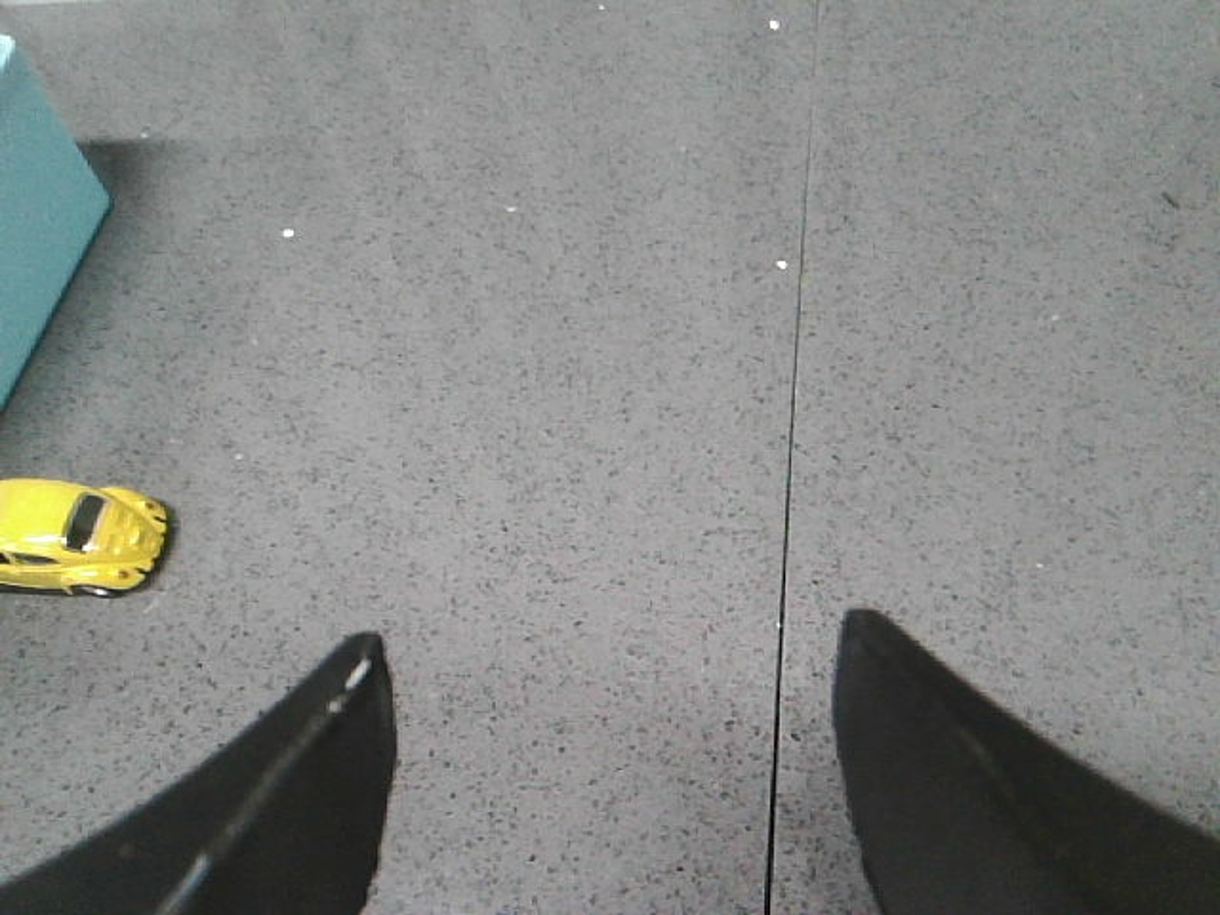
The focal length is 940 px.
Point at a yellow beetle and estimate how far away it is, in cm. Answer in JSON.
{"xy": [73, 538], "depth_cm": 39.4}
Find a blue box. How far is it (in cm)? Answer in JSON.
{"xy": [52, 199], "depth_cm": 49.5}
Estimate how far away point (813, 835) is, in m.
0.32
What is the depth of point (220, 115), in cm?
57.9
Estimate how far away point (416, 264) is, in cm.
49.2
